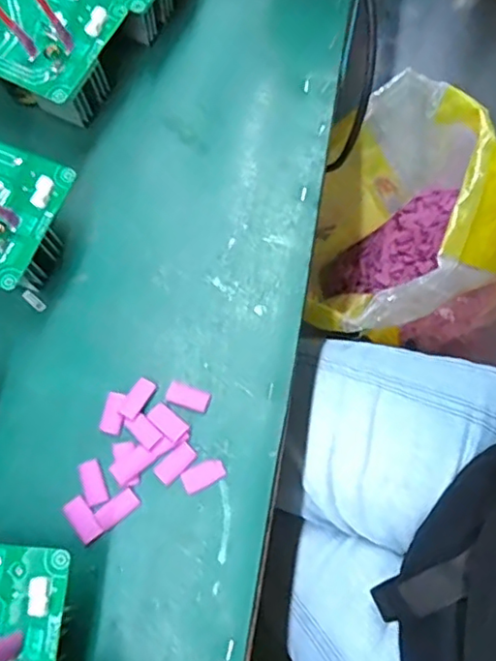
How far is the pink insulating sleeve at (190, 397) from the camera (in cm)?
35.3
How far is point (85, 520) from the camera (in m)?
0.334
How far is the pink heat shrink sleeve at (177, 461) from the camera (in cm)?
34.1
